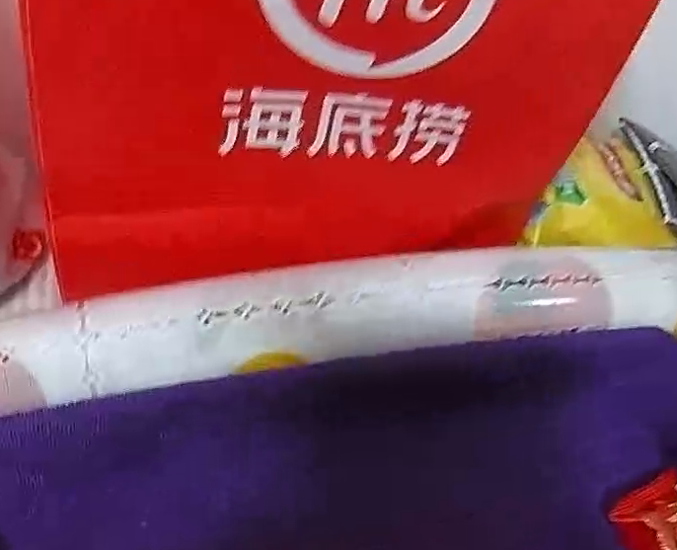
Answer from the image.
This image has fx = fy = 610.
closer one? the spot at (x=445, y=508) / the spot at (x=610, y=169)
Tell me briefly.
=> The spot at (x=445, y=508) sits closer.
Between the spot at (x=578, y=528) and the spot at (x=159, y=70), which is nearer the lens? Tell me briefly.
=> The spot at (x=159, y=70), I think.
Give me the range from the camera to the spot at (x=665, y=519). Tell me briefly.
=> I'd estimate 21.0 cm.
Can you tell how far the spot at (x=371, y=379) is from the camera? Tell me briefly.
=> It's 21.7 cm away.
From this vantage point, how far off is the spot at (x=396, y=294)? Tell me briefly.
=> About 23.2 cm from the camera.
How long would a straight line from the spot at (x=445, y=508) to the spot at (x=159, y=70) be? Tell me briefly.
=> My estimate is 18.7 cm.
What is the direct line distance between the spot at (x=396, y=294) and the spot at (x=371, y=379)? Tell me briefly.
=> Best guess: 3.5 cm.
